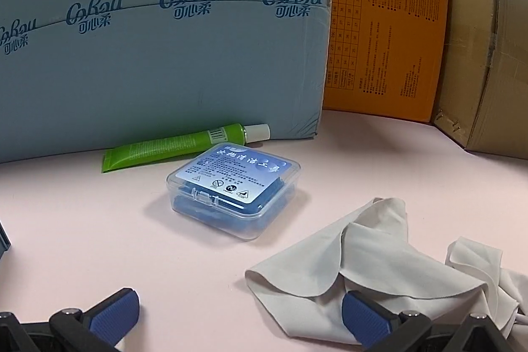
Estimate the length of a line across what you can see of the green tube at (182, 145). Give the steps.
Real size: about 16.0 cm
Endpoints: (102, 161), (270, 129)
Size in the image = sqrt((270 - 102)^2 + (161 - 129)^2) = 171 px
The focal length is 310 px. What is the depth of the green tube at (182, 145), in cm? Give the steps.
Distance from the camera = focal length * real size / size in the image = 310 * 16.0 / 171 = 29.0 cm
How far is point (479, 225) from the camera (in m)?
0.207
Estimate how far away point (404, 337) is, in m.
0.073
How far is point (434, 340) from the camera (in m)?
0.076
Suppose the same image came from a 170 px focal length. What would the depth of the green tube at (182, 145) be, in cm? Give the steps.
Distance from the camera = focal length * real size / size in the image = 170 * 16.0 / 171 = 15.9 cm
